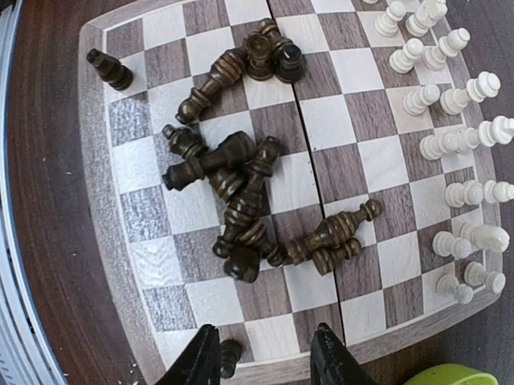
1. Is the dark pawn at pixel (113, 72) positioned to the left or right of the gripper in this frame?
Left.
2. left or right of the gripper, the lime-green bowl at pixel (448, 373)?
Right.
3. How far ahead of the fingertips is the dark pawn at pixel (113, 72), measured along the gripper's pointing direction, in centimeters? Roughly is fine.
Roughly 9 centimeters.
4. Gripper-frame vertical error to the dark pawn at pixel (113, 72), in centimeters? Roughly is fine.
Shift 10 centimeters up.
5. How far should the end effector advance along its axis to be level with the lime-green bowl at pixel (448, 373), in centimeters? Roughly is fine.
Roughly 1 centimeter.
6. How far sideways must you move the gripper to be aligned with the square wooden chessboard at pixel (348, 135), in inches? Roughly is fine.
Right 2 inches.
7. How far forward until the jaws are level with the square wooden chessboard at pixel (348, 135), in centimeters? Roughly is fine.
Roughly 9 centimeters.
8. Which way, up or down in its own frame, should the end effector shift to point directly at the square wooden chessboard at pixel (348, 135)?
It's up.
